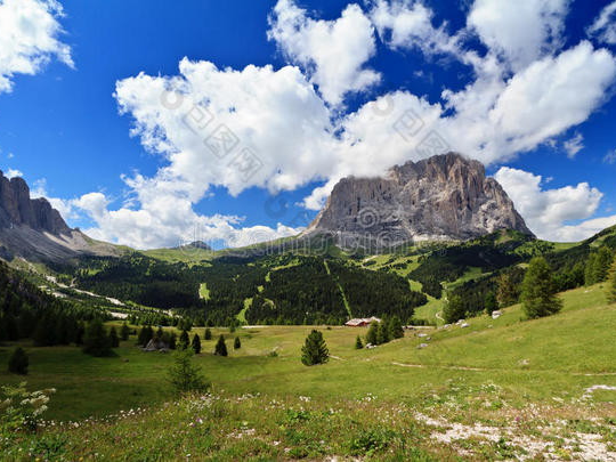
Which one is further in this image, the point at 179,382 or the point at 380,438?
the point at 179,382

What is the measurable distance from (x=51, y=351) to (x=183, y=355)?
219 feet

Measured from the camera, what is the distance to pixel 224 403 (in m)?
15.1

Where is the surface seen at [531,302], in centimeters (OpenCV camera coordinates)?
(3984, 1293, 4976)

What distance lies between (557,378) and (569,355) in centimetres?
752

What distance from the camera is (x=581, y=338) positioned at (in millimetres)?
32151

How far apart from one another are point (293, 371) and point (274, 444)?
43.7 m

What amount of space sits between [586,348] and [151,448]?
40.2m

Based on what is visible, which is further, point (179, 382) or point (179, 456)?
point (179, 382)

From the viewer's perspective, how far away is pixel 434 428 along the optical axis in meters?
13.1

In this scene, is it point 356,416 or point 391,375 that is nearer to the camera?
point 356,416

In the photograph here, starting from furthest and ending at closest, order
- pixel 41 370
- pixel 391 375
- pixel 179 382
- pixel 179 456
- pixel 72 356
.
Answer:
pixel 72 356 > pixel 41 370 > pixel 391 375 > pixel 179 382 > pixel 179 456

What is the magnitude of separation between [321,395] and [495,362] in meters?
21.6

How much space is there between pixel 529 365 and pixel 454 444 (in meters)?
27.4

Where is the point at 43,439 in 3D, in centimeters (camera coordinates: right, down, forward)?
(-951, 755, 1035)

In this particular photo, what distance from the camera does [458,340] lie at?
46.5m

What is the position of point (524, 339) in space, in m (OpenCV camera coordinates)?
(29.20, 14.70, 37.63)

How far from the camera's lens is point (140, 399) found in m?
36.4

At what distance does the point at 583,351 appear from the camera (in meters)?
28.9

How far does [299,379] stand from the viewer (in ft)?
136

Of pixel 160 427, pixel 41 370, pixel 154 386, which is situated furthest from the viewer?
pixel 41 370

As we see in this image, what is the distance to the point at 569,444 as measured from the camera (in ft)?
35.6

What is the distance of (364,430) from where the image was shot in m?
10.8
